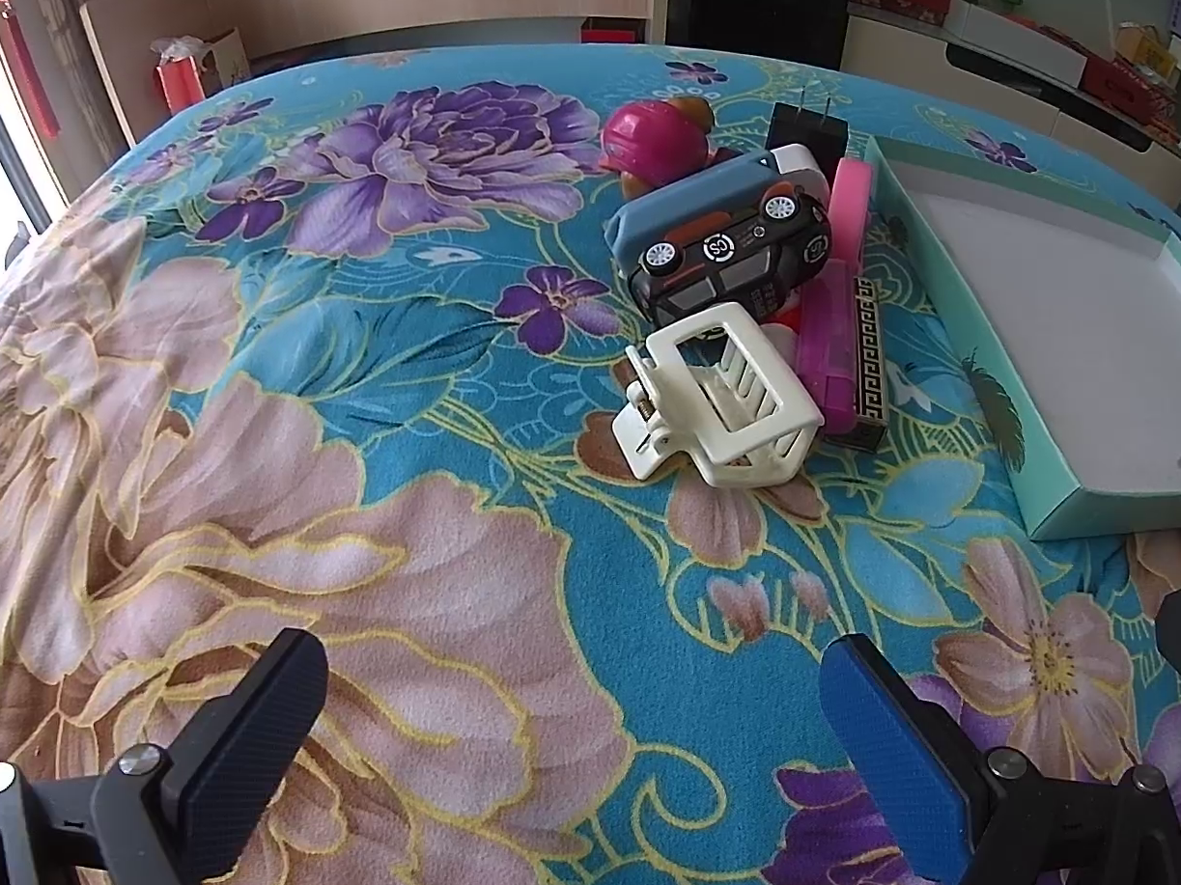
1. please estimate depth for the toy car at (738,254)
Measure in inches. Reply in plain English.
Its depth is about 6.9 in.
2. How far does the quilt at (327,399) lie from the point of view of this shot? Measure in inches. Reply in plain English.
Approximately 7.5 in.
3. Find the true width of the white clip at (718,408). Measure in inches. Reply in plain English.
roughly 2.2 in
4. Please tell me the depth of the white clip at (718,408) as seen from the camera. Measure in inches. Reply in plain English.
Around 6.4 in.
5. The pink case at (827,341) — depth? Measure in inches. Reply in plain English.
Its depth is about 6.9 in.
